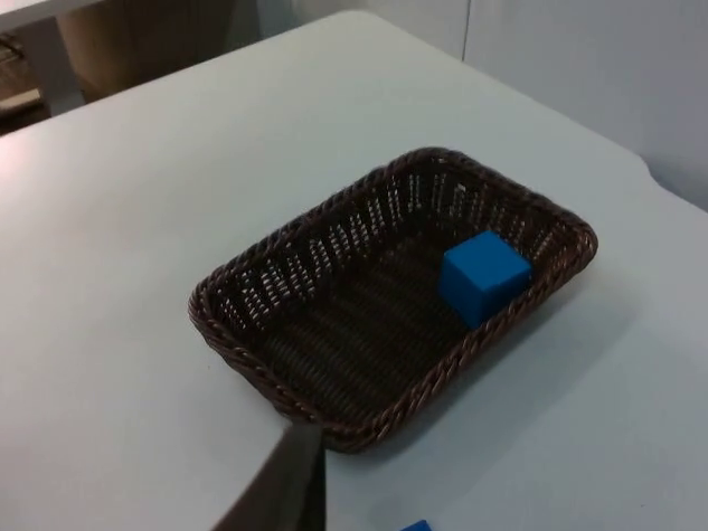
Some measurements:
dist point (668, 385) to point (65, 158), in centimeters? No need to be exact.
63 centimeters
is point (263, 187) nearer to camera compared to point (668, 385)
Return a boolean.
false
Distance of point (359, 271) from camera < 120 centimeters? Return a boolean.
true
How far does the camera sit from point (65, 158), in centimeters? No need to be exact.
74 centimeters
How far into the scene is point (16, 280), counting from the camera, in centimeters? No need to be exact.
61 centimeters
depth from camera for point (258, 233)
Measure in centimeters. No need to be exact.
65 centimeters
Estimate how far from the lens point (321, 370) is. Measure in centimeters. No need to be exact.
52 centimeters
